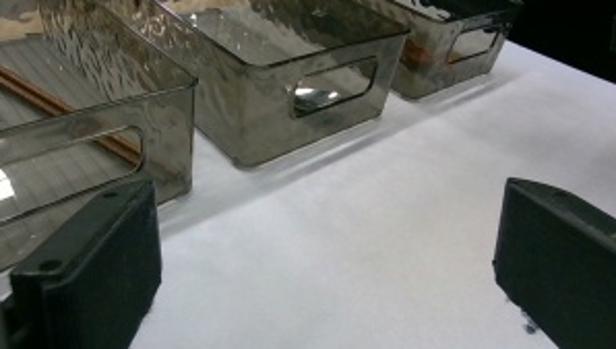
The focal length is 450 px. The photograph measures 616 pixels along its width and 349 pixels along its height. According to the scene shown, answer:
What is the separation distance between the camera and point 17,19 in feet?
1.242

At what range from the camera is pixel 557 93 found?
1.589ft

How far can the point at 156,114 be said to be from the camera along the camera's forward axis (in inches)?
8.67

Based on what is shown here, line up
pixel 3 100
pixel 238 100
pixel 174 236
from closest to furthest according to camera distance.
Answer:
pixel 174 236 → pixel 238 100 → pixel 3 100

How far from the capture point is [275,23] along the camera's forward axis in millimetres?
454

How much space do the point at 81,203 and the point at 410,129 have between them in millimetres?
260

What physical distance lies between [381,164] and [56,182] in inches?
8.46

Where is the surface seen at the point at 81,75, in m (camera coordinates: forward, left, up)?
(0.354, 0.183, 0.080)

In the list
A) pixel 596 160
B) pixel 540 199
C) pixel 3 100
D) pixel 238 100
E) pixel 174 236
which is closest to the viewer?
pixel 540 199

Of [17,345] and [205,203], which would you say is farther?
[205,203]

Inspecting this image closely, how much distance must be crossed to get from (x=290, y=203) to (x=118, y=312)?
205 mm

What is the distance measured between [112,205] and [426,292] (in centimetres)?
19.9

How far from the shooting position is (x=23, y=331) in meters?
0.063

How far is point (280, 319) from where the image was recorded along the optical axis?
0.217m

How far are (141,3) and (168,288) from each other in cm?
21.1

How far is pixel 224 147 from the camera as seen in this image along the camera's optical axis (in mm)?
303

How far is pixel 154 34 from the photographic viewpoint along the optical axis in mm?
319

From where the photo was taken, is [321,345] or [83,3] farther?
[83,3]

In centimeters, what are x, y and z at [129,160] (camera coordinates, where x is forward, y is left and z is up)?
(28.3, 11.4, 0.9)

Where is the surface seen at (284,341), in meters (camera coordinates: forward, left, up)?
(0.208, 0.011, -0.078)

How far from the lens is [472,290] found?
0.828ft

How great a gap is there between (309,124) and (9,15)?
282 millimetres

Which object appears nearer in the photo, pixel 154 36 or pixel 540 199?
pixel 540 199
